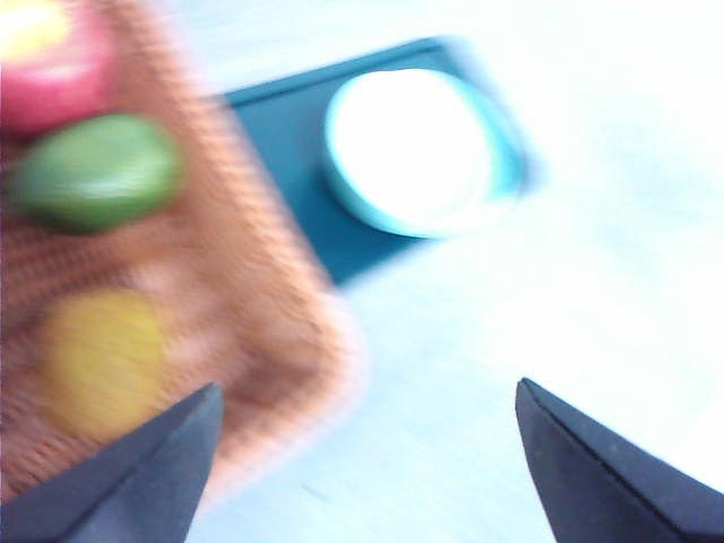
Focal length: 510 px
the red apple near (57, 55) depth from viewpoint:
25.3 cm
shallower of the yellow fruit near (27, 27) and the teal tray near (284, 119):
the yellow fruit
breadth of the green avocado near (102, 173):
5.4 cm
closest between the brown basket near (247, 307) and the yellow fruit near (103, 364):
the yellow fruit
